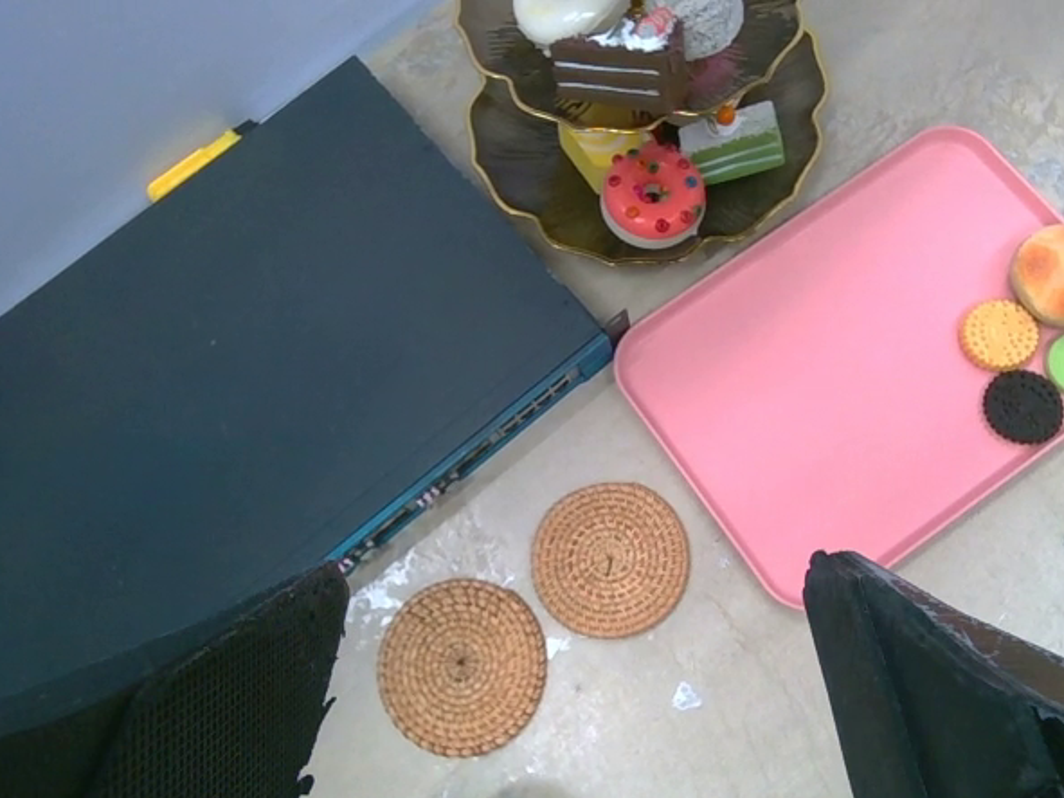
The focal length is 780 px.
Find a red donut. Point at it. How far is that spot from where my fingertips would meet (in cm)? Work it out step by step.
Where the fingertips would meet: pixel (588, 571), depth ≈ 14.8 cm
Red donut: pixel (652, 193), depth ≈ 49.8 cm
Forward = object depth - fingertip depth = 49.8 - 14.8 = 35.0 cm
Right of the fingertips ≈ 2.3 cm
Down from the fingertips ≈ -18.3 cm
Straight-line distance = sqrt(forward^2 + right^2 + down^2) = sqrt(35.0^2 + 2.3^2 + (-18.3)^2) = 39.6 cm
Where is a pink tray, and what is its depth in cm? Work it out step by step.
Pixel: (800, 382)
Edge pixels: (698, 493), (1006, 271)
Span in pixels = sqrt((1006 - 698)^2 + (493 - 271)^2) = 380 px
Real span ≈ 25.4 cm
Distance from the camera = focal length * real span / span in pixels = 780 * 25.4 / 380 = 52.1 cm
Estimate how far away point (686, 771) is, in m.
0.459
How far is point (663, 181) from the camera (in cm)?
49.6
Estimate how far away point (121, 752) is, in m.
0.080
